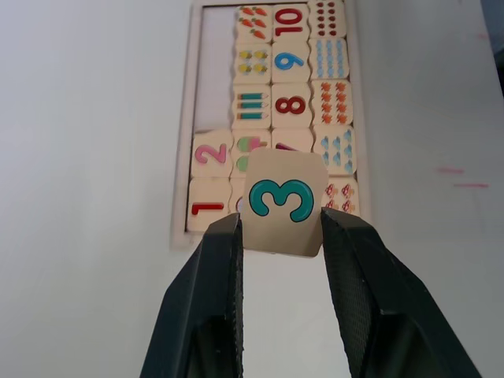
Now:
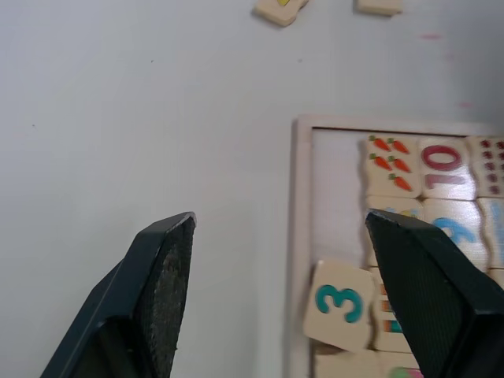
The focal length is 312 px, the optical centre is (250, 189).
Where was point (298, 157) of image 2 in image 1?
[192, 26]
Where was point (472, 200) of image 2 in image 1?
[305, 41]
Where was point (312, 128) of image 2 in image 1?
[202, 7]
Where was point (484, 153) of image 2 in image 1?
[318, 11]
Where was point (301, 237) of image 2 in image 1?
[191, 73]
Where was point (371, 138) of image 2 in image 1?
[241, 8]
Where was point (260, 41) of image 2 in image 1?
out of view
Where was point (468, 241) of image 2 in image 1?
[298, 65]
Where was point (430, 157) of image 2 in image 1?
[280, 16]
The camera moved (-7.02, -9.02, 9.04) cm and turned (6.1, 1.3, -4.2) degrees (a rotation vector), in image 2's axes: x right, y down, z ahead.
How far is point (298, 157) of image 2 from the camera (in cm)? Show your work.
Match in image 1: (192, 26)
Lens distortion: small
Without the rotation = (192, 26) rotated by (-6.1, -1.3, 4.2) degrees = (198, 62)
Parallax in x = 198 - 298 = -100 px
Pixels from centre = 198 - 250 = -52 px
Depth = (focal length * move right - pixels from centre * move ahead) / parallax = (312 * (-7.02) - (-52) * 9.04) / (-100) = (-2190.24 - (-470.08)) / (-100) = -1720.16 / (-100) = 17.2 cm
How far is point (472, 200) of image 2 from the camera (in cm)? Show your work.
Match in image 1: (305, 41)
Lens distortion: small
Without the rotation = (305, 41) rotated by (-6.1, -1.3, 4.2) degrees = (305, 84)
Parallax in x = 305 - 472 = -167 px
Pixels from centre = 305 - 250 = 55 px
Depth = (focal length * move right - pixels from centre * move ahead) / parallax = (312 * (-7.02) - 55 * 9.04) / (-167) = (-2190.24 - 497.2) / (-167) = -2687.44 / (-167) = 16.1 cm
